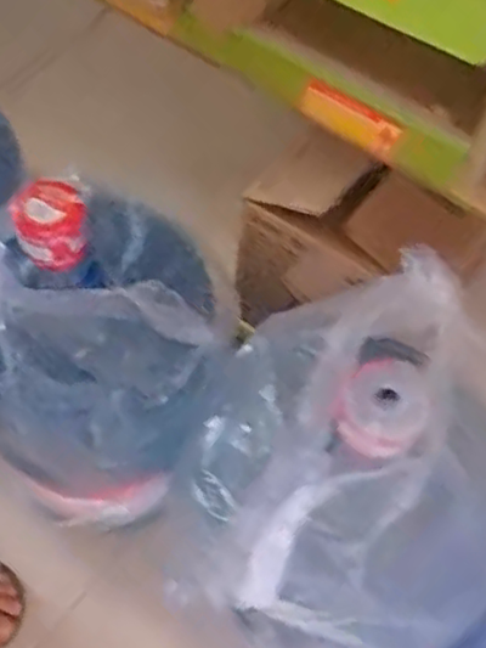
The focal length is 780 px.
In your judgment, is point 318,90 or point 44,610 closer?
point 318,90

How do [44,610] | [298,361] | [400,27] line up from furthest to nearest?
1. [44,610]
2. [298,361]
3. [400,27]

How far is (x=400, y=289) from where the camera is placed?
662 mm

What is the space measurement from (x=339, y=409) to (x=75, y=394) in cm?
23.1

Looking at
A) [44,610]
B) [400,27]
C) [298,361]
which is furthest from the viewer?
[44,610]

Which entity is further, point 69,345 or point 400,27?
point 69,345

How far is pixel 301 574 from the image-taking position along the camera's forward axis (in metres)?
0.552

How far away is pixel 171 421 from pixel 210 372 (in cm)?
5.3

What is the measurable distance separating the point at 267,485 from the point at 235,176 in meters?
0.727

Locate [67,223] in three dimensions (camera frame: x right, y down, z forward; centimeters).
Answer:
(-13.8, -7.9, 59.9)

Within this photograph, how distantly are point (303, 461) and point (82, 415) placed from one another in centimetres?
22.1

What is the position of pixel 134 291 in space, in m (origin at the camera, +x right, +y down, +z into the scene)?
(-0.094, -0.028, 0.662)

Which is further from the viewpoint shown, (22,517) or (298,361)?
(22,517)

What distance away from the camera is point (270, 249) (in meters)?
0.811

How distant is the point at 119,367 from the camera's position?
2.163ft

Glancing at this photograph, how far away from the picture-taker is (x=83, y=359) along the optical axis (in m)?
0.653

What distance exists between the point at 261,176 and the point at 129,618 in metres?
0.644

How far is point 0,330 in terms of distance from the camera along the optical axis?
644mm

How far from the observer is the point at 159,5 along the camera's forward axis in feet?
2.216

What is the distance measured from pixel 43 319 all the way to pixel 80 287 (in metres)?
0.042

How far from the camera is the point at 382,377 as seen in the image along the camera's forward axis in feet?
1.788

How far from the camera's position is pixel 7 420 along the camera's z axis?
66.5 cm

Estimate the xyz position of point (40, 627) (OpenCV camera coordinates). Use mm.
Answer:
(-243, 364, 914)
